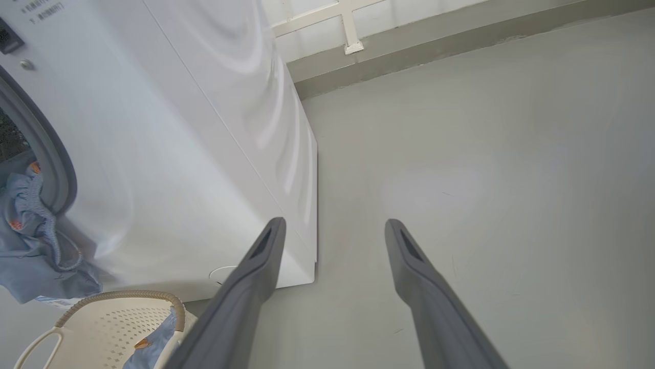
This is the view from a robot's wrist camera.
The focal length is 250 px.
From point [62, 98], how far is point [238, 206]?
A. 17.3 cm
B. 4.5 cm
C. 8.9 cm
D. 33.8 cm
A. 17.3 cm
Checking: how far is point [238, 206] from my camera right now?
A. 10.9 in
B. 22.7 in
A. 10.9 in
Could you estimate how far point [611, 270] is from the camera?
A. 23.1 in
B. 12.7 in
B. 12.7 in
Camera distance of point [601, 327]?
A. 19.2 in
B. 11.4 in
B. 11.4 in
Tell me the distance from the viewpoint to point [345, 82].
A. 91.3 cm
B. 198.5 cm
A. 91.3 cm
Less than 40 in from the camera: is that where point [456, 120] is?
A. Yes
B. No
A. Yes
